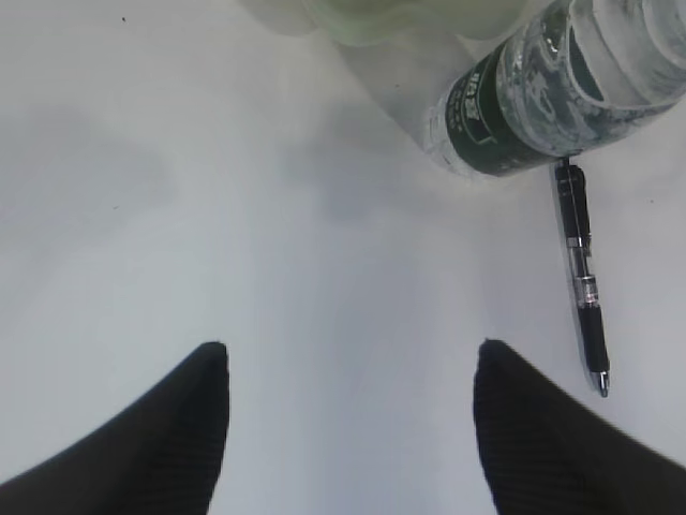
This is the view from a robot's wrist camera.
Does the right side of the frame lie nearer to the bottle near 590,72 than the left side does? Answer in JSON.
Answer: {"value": "yes"}
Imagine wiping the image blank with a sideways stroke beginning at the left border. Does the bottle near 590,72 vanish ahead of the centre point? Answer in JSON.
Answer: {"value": "no"}
